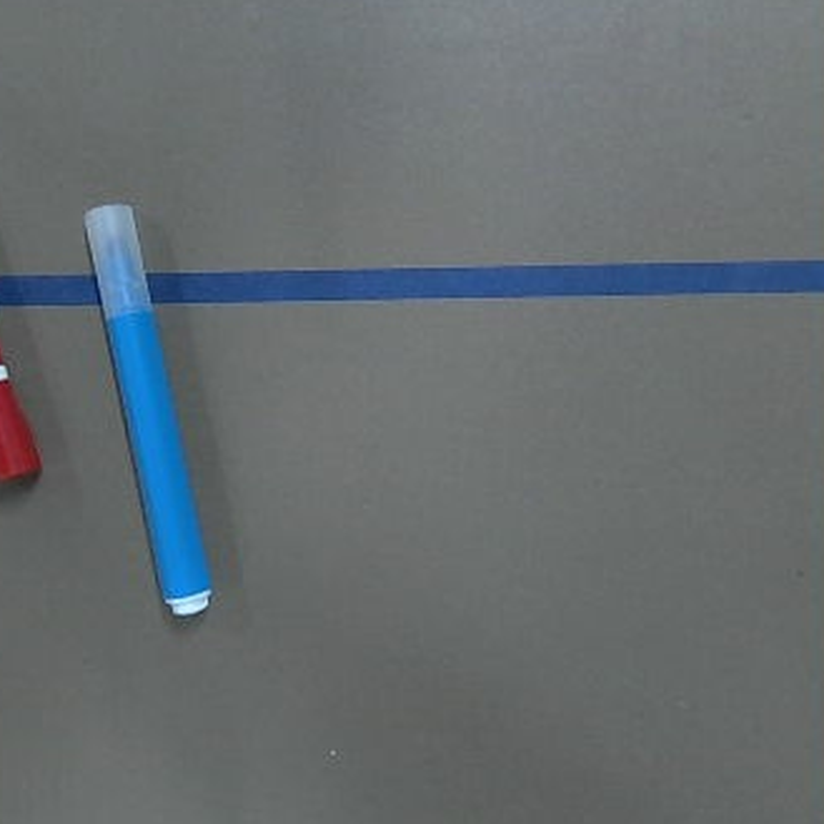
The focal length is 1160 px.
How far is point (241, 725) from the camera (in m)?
0.38
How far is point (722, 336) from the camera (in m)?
0.37
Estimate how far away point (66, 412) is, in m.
0.38
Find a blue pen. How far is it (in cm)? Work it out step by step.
Location: (113, 244)
Edges: (107, 205), (191, 615)
Apparent span = √((191 - 107)² + (615 - 205)²) = 419 px
Actual span ≈ 13.4 cm
Depth = focal length · actual span / apparent span = 1160 · 13.4 / 419 = 37.1 cm
